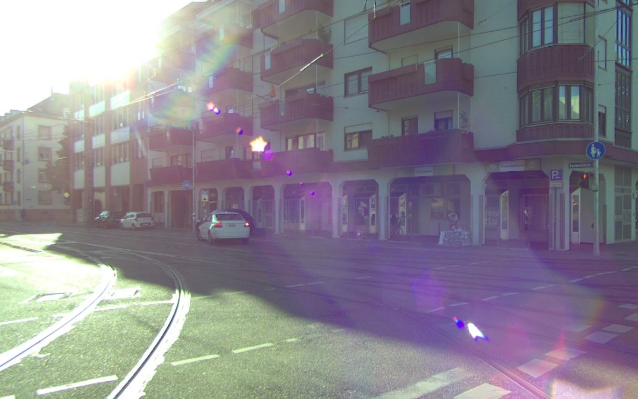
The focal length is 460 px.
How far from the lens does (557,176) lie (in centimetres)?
1693

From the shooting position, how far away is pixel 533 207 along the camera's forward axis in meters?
23.3

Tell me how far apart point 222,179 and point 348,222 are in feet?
30.6

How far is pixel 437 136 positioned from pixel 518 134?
10.3 ft

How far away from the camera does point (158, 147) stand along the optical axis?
1440 inches

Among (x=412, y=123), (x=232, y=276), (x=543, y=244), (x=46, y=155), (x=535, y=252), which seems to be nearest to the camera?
(x=232, y=276)

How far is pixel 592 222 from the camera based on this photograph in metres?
19.9

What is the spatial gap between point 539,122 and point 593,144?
2.09 metres

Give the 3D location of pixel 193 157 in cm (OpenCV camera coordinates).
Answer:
(-958, -303, 3583)

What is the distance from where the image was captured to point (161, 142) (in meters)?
35.9

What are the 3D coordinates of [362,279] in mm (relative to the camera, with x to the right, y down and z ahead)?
(955, 1684, 10104)

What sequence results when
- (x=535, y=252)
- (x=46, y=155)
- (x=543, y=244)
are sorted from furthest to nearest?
(x=46, y=155), (x=543, y=244), (x=535, y=252)

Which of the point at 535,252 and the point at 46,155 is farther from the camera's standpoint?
the point at 46,155

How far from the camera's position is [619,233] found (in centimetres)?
2006

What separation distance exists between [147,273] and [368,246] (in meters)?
10.4

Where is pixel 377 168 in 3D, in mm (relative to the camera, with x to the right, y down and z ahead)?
(2951, -1505, 23153)

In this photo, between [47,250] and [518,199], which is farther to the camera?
[518,199]

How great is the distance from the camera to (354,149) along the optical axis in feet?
79.6

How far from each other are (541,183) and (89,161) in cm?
4188

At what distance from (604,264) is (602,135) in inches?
361

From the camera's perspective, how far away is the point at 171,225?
41980 mm

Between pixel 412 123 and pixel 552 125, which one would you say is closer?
pixel 552 125

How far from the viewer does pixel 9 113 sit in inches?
2950
